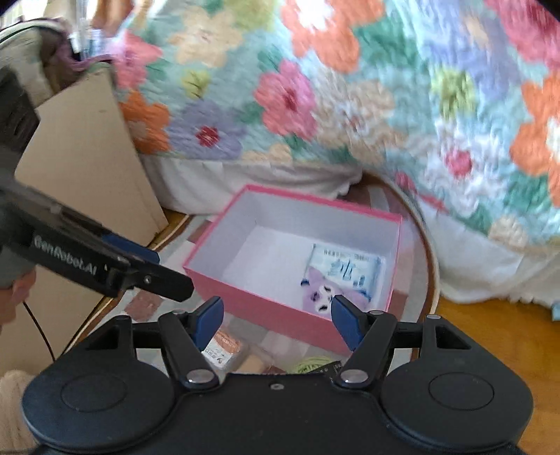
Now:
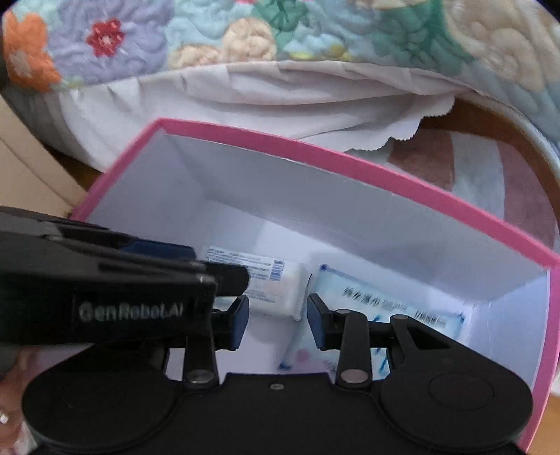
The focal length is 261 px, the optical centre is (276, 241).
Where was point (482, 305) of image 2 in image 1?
[388, 256]
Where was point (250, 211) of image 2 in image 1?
[279, 229]
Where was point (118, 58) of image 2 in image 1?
[213, 149]
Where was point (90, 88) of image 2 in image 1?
[190, 160]
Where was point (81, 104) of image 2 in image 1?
[180, 168]
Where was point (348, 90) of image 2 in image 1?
[321, 175]
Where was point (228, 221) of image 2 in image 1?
[268, 234]
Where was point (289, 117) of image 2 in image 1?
[295, 187]
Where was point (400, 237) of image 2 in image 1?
[342, 227]
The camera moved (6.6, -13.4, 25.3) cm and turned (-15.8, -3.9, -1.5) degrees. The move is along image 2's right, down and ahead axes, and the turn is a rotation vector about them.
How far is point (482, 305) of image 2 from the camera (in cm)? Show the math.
Match in image 1: (388, 256)
Lens distortion: too large to triangulate
Estimated depth ≈ 15.1 cm
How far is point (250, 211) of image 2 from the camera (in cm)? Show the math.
Match in image 1: (279, 229)
Lens distortion: small
With the camera's turn undone = (279, 229) rotated by (15.8, 3.9, 1.5) degrees = (299, 154)
Parallax in y = 154 - 211 = -57 px
Pixels from centre = 154 - 241 = -87 px
Depth = (focal length * move down - pixels from centre * move ahead) / parallax = (261 * (-13.4) - (-87) * 25.3) / (-57) = (-3497.4 - (-2201.1)) / (-57) = -1296.3 / (-57) = 22.7 cm
